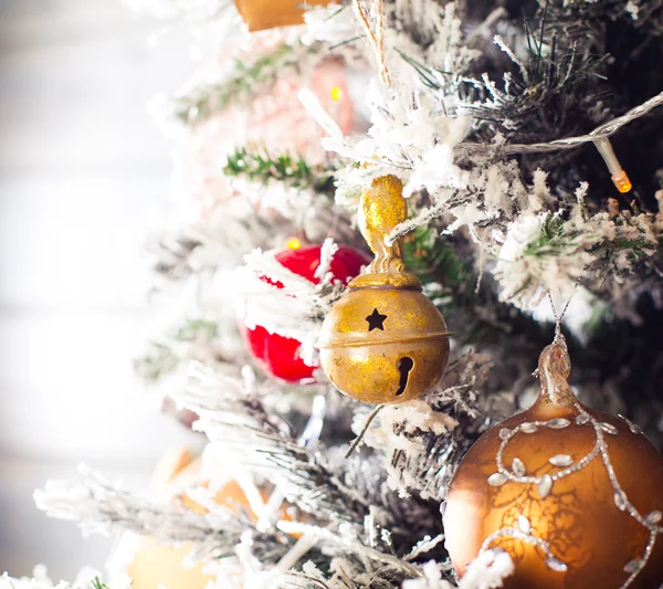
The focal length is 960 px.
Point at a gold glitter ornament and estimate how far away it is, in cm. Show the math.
Pixel: (385, 315)
Endpoints: (385, 176), (385, 401)
Apparent size = 401 - 176 = 225 px
Actual size ~ 9.2 cm
Depth = focal length * actual size / apparent size = 960 * 9.2 / 225 = 39.3 cm
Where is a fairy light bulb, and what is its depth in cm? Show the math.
Pixel: (613, 166)
Endpoints: (600, 138), (627, 191)
Apparent size = sqrt((627 - 600)**2 + (191 - 138)**2) = 59 px
Actual size ~ 2.5 cm
Depth = focal length * actual size / apparent size = 960 * 2.5 / 59 = 40.7 cm
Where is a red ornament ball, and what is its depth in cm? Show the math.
Pixel: (287, 347)
Endpoints: (266, 371), (338, 245)
Apparent size = sqrt((338 - 266)**2 + (371 - 245)**2) = 145 px
Actual size ~ 7.8 cm
Depth = focal length * actual size / apparent size = 960 * 7.8 / 145 = 51.6 cm
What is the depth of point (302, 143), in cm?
61.0
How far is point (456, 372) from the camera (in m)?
0.46
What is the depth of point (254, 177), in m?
0.52
